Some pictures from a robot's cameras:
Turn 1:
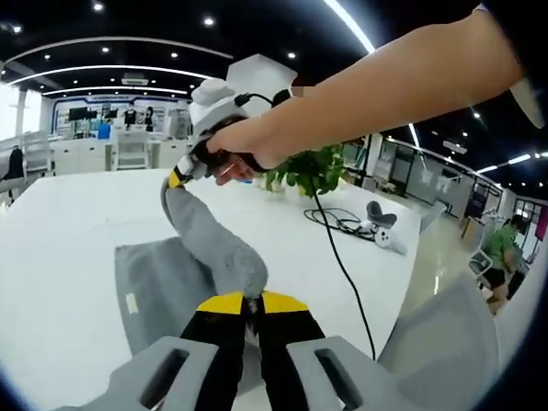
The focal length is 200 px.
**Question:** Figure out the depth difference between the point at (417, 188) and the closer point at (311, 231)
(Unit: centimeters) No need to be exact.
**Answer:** 440

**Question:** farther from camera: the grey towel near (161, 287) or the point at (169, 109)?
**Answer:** point at (169, 109)

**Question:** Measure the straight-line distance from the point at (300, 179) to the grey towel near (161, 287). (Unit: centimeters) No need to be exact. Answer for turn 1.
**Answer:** 62

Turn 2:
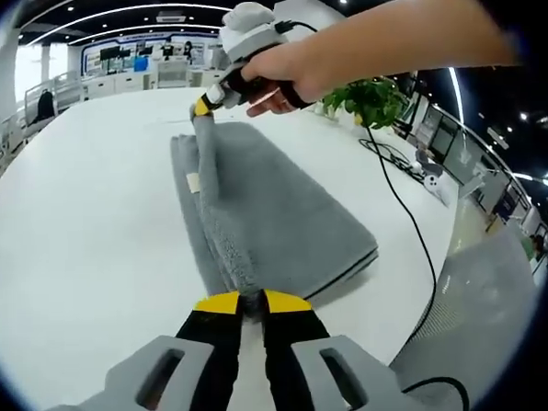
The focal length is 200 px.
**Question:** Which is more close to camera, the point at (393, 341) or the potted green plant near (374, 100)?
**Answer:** point at (393, 341)

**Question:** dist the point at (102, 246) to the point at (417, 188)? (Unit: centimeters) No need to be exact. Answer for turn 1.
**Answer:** 694

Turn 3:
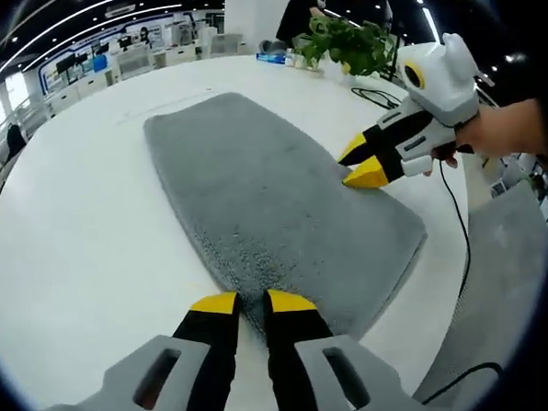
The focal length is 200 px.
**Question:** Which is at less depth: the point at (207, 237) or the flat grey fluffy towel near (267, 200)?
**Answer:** point at (207, 237)

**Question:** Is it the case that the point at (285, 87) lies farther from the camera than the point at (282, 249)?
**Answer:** yes

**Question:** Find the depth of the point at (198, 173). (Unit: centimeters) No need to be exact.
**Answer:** 18

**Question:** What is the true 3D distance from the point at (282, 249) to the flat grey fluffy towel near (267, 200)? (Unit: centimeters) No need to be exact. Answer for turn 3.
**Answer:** 5

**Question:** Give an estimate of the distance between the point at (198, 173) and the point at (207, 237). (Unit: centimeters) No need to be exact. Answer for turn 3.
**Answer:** 7

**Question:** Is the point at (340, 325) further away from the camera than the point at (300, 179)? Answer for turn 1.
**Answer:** no

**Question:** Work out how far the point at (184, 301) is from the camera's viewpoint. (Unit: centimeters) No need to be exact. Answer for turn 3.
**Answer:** 12

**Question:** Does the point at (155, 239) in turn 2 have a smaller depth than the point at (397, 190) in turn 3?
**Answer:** yes

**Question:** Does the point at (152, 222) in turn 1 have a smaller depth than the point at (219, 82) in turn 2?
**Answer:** no

